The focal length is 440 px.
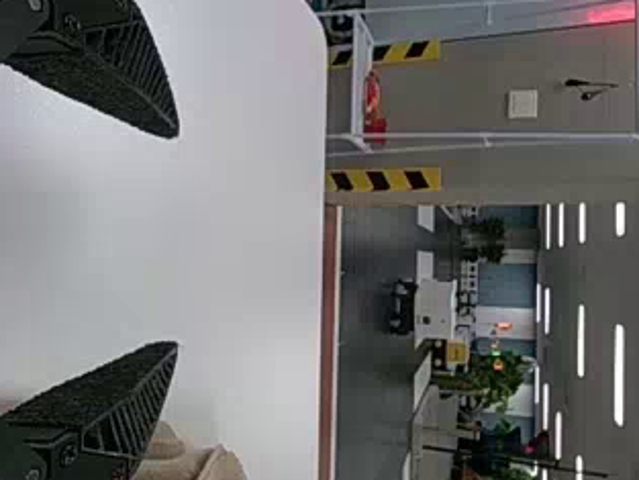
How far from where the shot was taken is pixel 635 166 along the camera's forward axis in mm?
1747

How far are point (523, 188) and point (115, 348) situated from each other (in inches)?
83.65

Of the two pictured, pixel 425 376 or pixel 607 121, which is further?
pixel 425 376

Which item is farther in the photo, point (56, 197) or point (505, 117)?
point (505, 117)

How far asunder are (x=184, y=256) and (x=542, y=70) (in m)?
2.06

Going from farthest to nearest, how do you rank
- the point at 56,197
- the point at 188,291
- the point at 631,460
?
the point at 631,460
the point at 188,291
the point at 56,197

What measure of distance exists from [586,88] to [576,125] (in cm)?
16.5

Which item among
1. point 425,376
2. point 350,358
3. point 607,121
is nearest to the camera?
point 607,121

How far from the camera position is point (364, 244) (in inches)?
152.36

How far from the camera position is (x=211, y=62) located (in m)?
0.38

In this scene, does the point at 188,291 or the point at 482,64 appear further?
the point at 482,64

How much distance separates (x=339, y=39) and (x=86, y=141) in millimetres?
2240

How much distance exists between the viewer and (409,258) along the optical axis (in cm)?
610.4

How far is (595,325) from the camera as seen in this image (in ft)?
22.30

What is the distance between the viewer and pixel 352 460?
361.7cm

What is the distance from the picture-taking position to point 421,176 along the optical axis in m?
2.08

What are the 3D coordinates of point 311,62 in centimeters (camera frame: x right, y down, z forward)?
(-1.0, -23.2, 57.7)

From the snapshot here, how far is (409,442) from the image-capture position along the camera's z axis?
630.2cm

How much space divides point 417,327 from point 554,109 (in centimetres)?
326.8

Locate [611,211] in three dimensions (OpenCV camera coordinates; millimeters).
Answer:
(4170, -411, 6002)

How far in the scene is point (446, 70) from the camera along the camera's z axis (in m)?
2.07

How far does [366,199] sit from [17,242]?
2.42 metres

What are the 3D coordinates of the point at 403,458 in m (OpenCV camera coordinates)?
(1.137, 2.952, 5.887)
